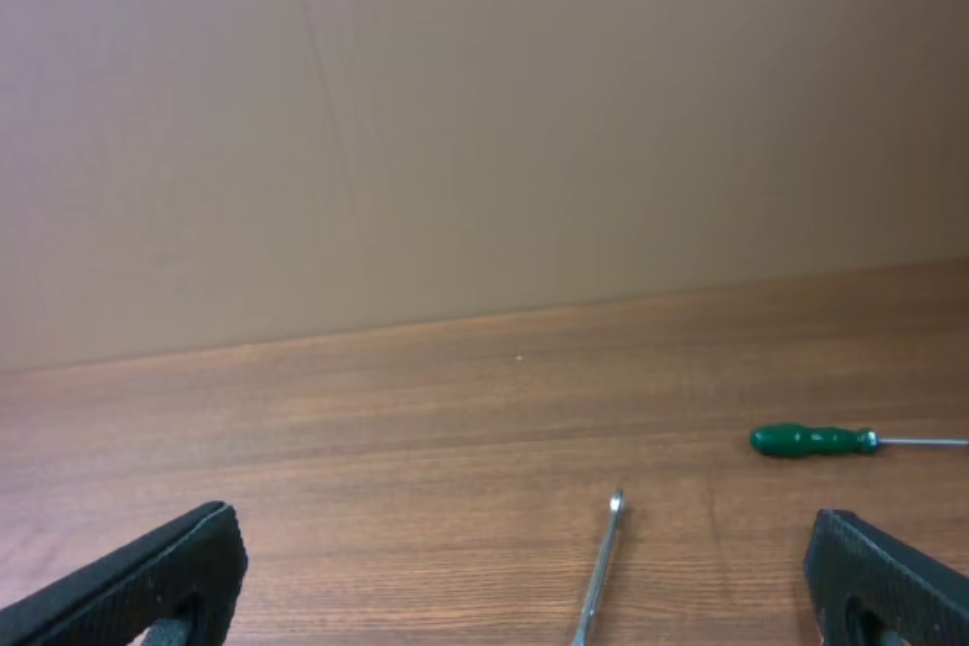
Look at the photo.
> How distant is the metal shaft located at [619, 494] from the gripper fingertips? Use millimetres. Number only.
284
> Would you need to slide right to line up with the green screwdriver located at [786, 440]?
yes
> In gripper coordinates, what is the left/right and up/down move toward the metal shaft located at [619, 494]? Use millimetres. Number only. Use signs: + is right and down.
[58, 178]
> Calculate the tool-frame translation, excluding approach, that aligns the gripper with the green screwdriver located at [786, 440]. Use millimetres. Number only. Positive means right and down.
[166, 152]
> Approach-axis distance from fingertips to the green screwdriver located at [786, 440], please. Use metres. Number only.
0.234
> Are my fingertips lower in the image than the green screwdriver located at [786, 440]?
yes
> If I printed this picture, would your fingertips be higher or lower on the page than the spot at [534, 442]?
lower
